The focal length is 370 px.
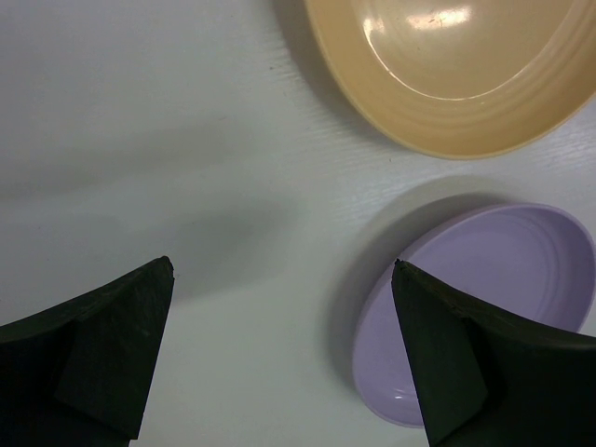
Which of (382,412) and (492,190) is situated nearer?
(492,190)

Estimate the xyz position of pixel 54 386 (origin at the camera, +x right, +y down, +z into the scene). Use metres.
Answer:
(-0.051, 0.034, 0.075)

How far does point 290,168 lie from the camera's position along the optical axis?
0.203m

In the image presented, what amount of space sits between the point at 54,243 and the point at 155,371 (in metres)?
0.104

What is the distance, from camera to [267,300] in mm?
236

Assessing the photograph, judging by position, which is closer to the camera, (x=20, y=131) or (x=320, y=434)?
(x=20, y=131)

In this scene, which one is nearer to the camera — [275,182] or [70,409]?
[70,409]

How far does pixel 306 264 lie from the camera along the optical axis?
0.759 feet

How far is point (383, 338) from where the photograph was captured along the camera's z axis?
0.270 metres

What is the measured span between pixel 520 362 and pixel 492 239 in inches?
8.37

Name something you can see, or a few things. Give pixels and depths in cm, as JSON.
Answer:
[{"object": "yellow-orange plate", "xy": [456, 64], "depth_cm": 19.7}, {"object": "purple plate", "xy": [504, 279], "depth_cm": 27.6}]

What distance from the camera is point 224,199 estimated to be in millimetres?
201

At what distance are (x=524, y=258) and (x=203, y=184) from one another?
0.775 feet

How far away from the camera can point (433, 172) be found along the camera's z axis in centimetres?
22.7

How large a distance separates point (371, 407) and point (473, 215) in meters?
0.159

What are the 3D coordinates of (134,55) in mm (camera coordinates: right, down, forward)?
(-76, -76, 164)

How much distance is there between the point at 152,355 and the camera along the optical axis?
12.5 cm

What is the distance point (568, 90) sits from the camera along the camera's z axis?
0.682 feet
